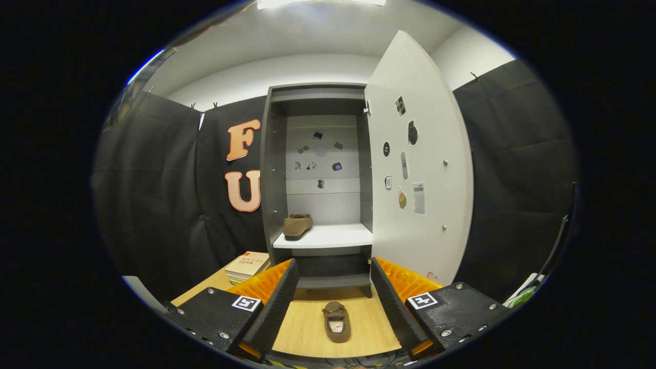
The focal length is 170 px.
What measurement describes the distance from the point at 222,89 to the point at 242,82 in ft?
0.700

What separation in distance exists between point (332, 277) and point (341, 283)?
0.053 m

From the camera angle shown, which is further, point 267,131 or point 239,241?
point 239,241

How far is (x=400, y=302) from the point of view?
0.070 metres

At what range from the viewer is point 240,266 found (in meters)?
0.587

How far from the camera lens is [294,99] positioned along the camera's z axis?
0.475 m

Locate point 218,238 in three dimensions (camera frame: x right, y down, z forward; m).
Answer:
(-0.763, 0.357, 0.888)

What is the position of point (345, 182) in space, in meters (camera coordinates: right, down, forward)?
(0.056, -0.044, 0.758)

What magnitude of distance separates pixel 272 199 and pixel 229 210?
598mm

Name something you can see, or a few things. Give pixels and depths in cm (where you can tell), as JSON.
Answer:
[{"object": "wooden table", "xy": [307, 333]}, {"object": "dark grey shoe cabinet", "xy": [271, 169], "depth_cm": 52.8}, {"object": "white shelf", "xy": [333, 237], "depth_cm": 55.2}]

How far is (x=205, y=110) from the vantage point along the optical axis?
0.937 m

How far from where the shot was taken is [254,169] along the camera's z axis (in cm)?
89.9

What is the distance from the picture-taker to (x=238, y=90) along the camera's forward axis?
1.031m

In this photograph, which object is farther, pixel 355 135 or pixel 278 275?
pixel 355 135

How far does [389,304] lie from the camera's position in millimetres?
81

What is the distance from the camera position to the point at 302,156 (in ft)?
2.454

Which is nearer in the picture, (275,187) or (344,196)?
(275,187)

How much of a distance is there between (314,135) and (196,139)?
948 millimetres
